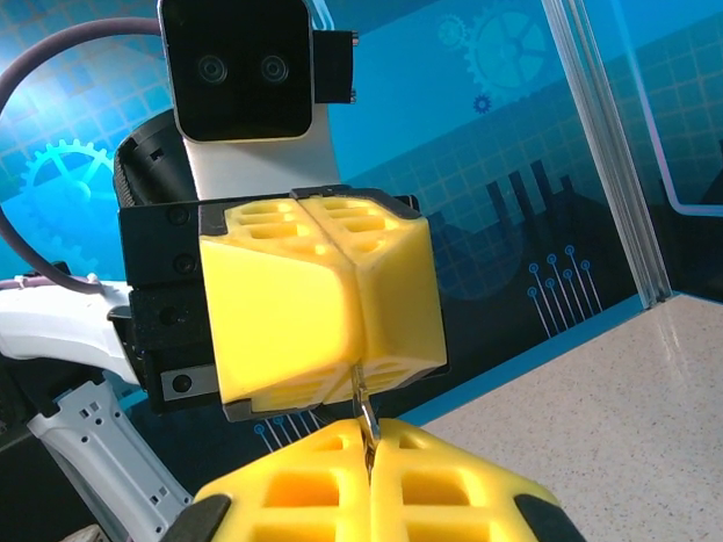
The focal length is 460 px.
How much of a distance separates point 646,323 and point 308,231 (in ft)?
2.60

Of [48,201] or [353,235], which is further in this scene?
[48,201]

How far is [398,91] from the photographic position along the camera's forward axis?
2.408 ft

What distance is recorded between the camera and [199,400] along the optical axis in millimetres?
148

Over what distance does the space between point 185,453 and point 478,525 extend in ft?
2.74

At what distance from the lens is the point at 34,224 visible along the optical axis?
0.69 metres

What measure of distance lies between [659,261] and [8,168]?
3.526ft

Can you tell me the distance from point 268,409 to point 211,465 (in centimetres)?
78.8

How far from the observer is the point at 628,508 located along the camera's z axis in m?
0.45

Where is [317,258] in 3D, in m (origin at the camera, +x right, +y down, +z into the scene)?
(-0.008, -0.002, 0.080)

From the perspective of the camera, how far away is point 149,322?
13.8cm

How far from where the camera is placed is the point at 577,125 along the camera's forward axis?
778 mm

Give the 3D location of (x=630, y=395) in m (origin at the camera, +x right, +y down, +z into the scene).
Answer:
(0.356, 0.164, 0.592)

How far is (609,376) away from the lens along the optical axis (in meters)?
0.65

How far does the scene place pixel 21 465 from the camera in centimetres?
76.6

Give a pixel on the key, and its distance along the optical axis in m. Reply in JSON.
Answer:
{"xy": [364, 417], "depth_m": 0.085}

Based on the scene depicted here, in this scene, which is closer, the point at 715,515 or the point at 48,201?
the point at 715,515

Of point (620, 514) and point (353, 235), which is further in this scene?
point (620, 514)
